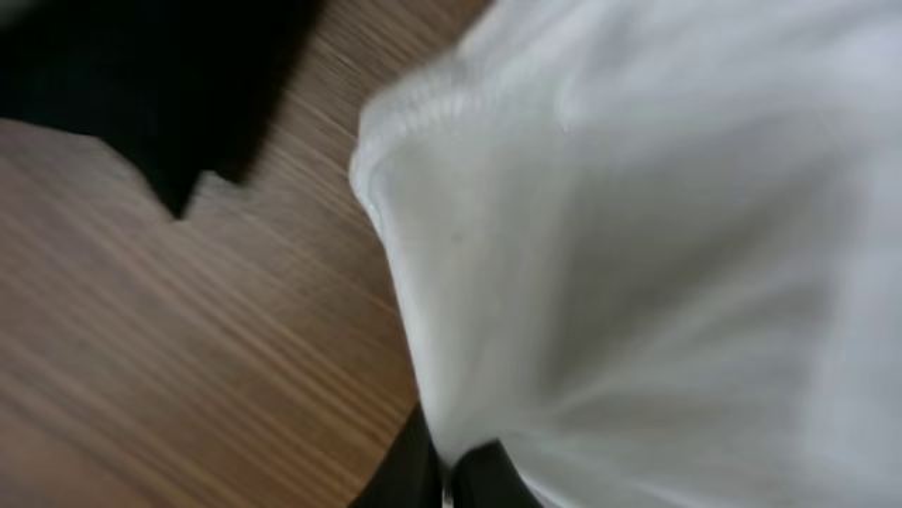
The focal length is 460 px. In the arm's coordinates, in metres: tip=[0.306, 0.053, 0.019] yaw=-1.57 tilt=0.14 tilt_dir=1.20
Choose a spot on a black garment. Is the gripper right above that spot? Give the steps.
Black garment: pixel (151, 75)
Where the gripper would land: (465, 327)
Gap right in the image ~ -0.066 m
Gap up in the image ~ 0.065 m
Image right, in the arm's axes = (cos(yaw), sin(yaw)) = (cos(-1.57), sin(-1.57)) = (0.001, -1.000)
Image up, in the arm's axes = (-sin(yaw), cos(yaw)) = (1.000, 0.001)
Move = gap right * image right + gap up * image up = -0.066 * (0.001, -1.000) + 0.065 * (1.000, 0.001) = (0.065, 0.066) m
Target = tip + move = (0.306, 0.053) + (0.065, 0.066) = (0.371, 0.119) m
Length of the move = sqrt(0.065**2 + 0.066**2) = 0.093 m
Lined up (within 0.02 m)? 0.093 >= 0.02, so no
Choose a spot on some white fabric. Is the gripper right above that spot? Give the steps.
White fabric: pixel (627, 175)
Where the gripper would land: (465, 327)
Gap right in the image ~ 0.038 m
Gap up in the image ~ 0.043 m
Image right, in the arm's axes = (cos(yaw), sin(yaw)) = (cos(-1.57), sin(-1.57)) = (0.001, -1.000)
Image up, in the arm's axes = (-sin(yaw), cos(yaw)) = (1.000, 0.001)
Move = gap right * image right + gap up * image up = 0.038 * (0.001, -1.000) + 0.043 * (1.000, 0.001) = (0.043, -0.038) m
Target = tip + move = (0.306, 0.053) + (0.043, -0.038) = (0.349, 0.015) m
Length of the move = sqrt(0.043**2 + (-0.038)**2) = 0.057 m
Lined up (within 0.02 m)? 0.057 >= 0.02, so no
